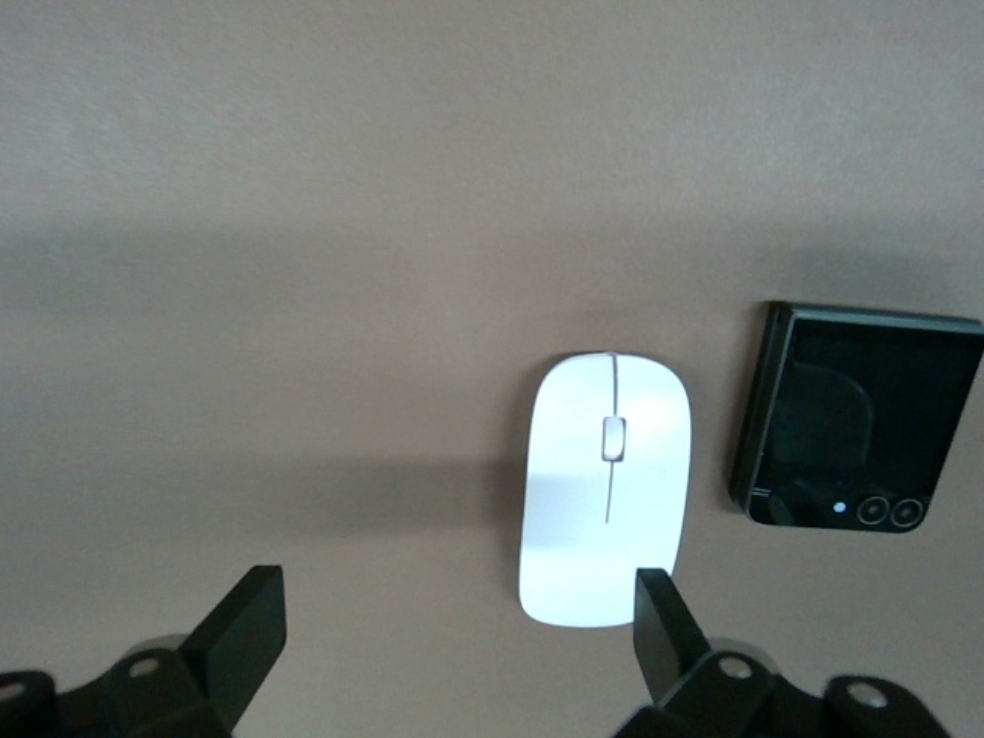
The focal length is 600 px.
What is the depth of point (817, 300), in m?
0.214
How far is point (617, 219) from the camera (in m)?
0.203
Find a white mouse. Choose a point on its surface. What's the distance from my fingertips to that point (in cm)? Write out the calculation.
Where the fingertips would meet: at (459, 601), depth ≈ 16.4 cm
White mouse: at (605, 489), depth ≈ 20.5 cm
Ahead = object depth − fingertip depth = 20.5 − 16.4 = 4.1 cm
Right of the fingertips ≈ 4.8 cm
Down from the fingertips ≈ -2.3 cm
Distance = √(ahead² + right² + down²) = √(4.1² + 4.8² + (-2.3)²) = 6.7 cm
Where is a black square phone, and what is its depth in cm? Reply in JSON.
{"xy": [857, 414], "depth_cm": 20.9}
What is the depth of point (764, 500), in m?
0.218
